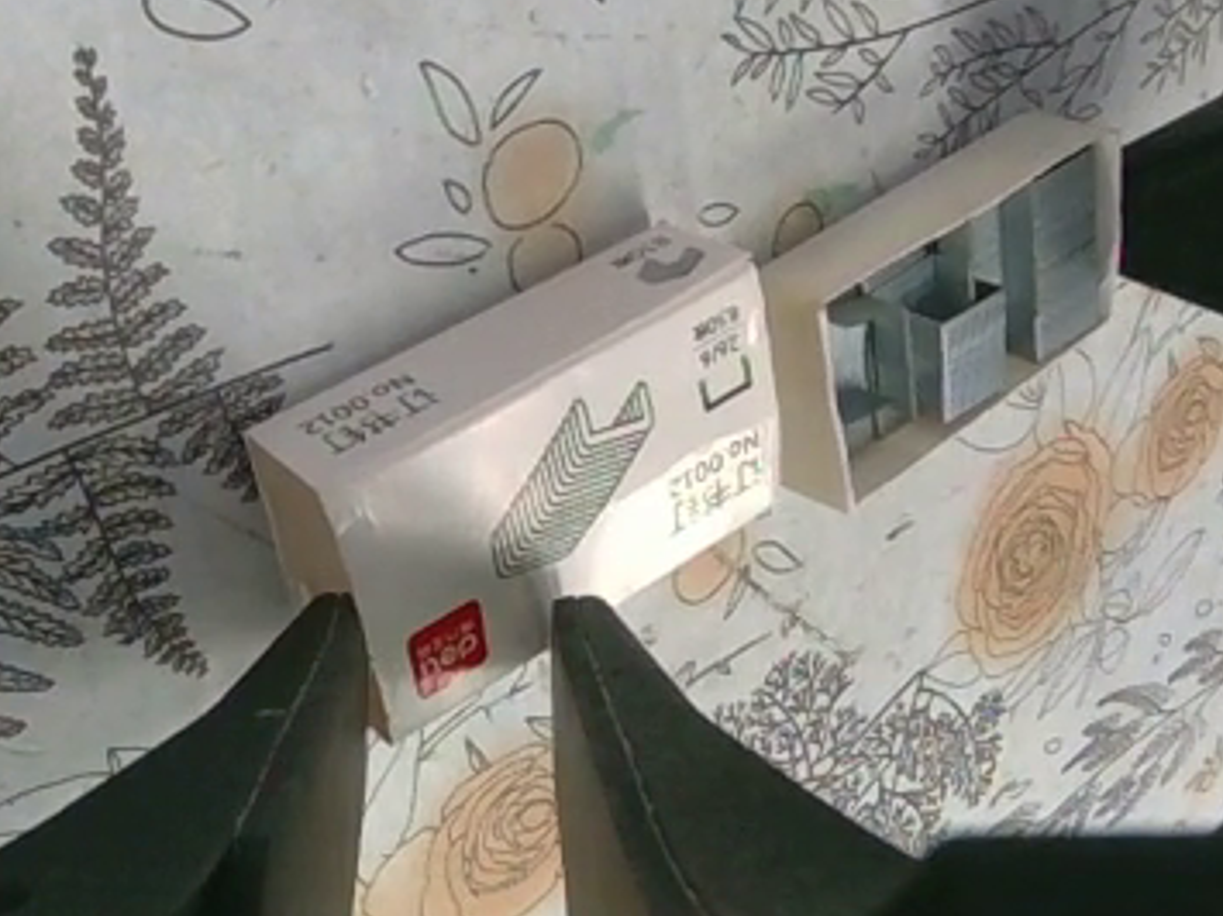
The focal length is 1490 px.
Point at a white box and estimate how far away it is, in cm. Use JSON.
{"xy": [515, 473], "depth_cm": 14.1}
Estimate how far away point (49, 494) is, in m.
0.13
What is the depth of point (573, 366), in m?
0.14
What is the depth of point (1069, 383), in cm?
22.9
